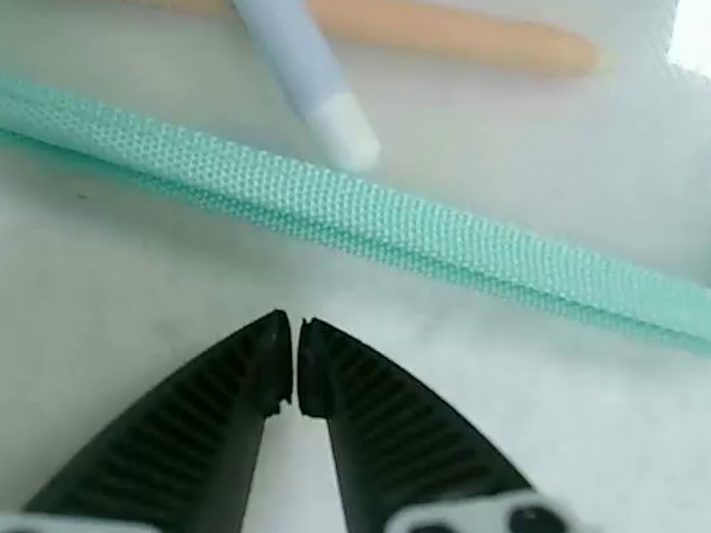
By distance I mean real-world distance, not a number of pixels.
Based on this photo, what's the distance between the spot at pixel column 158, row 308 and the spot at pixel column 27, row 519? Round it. I'd say 9 centimetres.
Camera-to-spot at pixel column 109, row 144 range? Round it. Its depth is about 13 centimetres.
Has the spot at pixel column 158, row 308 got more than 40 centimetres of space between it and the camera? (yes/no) No
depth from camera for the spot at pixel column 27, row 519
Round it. Maybe 8 centimetres.
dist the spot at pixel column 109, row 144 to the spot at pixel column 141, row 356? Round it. Just about 6 centimetres.
